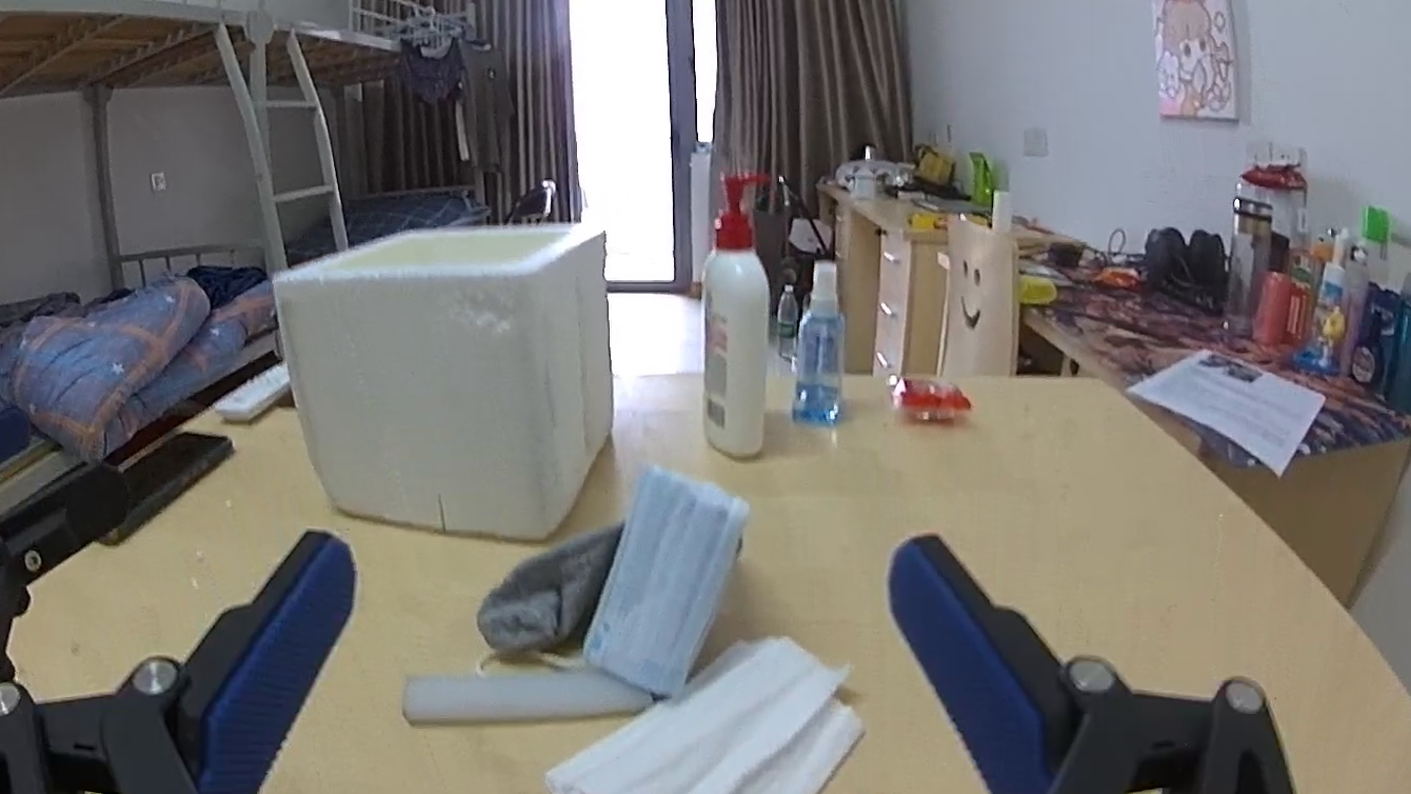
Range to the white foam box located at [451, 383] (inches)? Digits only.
13.4
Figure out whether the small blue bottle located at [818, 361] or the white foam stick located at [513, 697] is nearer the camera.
white foam stick
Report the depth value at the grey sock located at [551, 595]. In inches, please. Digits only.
11.0
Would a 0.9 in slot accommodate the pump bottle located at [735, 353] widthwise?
No
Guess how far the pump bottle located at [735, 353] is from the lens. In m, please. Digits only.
0.433
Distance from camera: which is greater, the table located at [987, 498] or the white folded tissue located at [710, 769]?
table
